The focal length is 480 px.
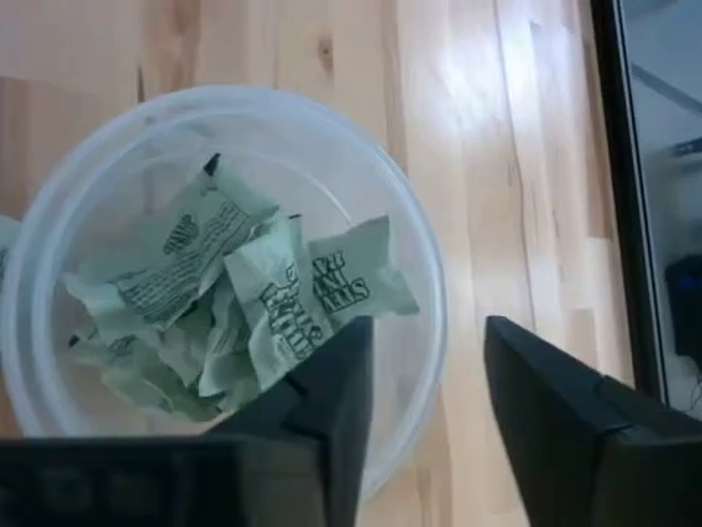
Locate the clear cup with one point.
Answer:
[224,278]

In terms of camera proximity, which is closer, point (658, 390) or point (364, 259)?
point (364, 259)

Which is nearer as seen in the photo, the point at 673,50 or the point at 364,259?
the point at 364,259

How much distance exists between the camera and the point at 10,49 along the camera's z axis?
165 mm

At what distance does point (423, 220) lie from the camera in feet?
0.468

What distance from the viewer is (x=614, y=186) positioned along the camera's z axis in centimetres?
38.0

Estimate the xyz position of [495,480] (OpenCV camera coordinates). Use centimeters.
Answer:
(8.2, 12.4, 26.5)

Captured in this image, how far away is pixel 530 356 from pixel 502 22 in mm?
310

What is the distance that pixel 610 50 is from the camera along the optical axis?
15.20 inches

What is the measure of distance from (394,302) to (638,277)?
317 millimetres

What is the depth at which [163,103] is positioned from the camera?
10.6 cm

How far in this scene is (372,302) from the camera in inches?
5.55

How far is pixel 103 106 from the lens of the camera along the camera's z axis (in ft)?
0.584

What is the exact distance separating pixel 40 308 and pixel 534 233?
0.943 ft

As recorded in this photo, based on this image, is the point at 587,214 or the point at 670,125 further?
the point at 670,125

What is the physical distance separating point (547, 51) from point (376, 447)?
33.6 cm

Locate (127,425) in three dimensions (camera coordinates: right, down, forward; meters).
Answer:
(-0.075, 0.055, 0.170)

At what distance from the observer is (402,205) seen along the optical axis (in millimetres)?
141
